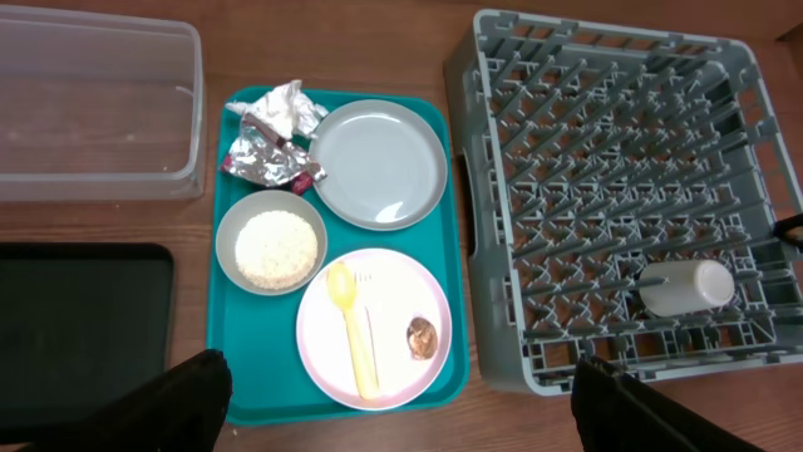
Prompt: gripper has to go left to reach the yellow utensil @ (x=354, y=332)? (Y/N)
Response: Y.

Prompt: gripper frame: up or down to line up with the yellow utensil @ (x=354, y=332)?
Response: You'd move down.

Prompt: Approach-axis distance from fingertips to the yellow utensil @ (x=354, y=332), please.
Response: I'd say 31.2 cm.

